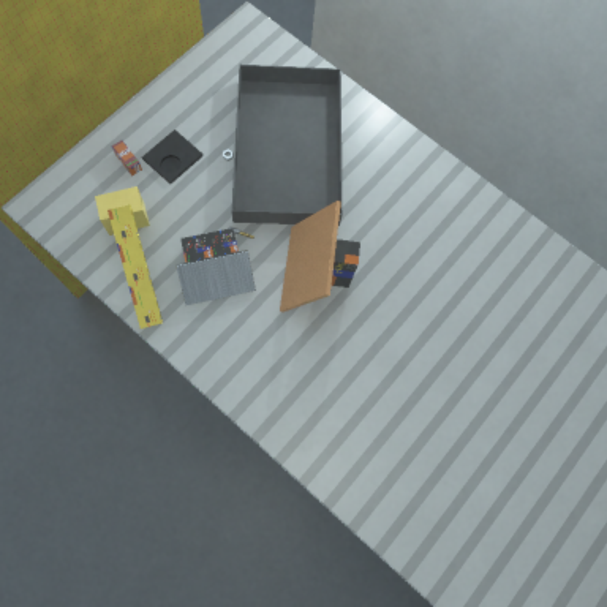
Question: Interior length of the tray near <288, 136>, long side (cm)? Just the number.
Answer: 33.4

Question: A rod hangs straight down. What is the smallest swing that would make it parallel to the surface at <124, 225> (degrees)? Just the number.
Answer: 72

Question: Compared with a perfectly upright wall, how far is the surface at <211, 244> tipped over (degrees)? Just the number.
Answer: 90

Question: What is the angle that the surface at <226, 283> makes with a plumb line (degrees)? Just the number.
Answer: 55

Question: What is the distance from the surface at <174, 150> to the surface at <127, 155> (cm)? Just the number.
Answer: 9.5

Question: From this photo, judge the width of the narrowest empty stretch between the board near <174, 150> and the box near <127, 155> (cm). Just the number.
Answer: 1.3

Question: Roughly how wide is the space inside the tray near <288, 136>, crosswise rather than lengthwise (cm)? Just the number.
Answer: 20.8

